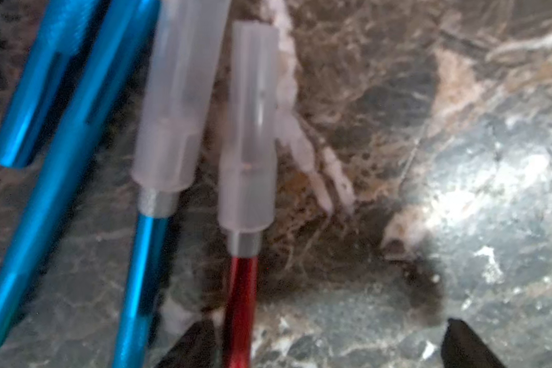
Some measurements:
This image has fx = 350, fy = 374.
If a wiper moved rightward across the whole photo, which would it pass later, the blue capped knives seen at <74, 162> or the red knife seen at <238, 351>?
the red knife
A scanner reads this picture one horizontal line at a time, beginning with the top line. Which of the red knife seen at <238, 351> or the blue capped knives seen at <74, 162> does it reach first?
the blue capped knives
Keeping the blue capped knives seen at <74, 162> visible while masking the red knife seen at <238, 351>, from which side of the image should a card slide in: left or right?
right
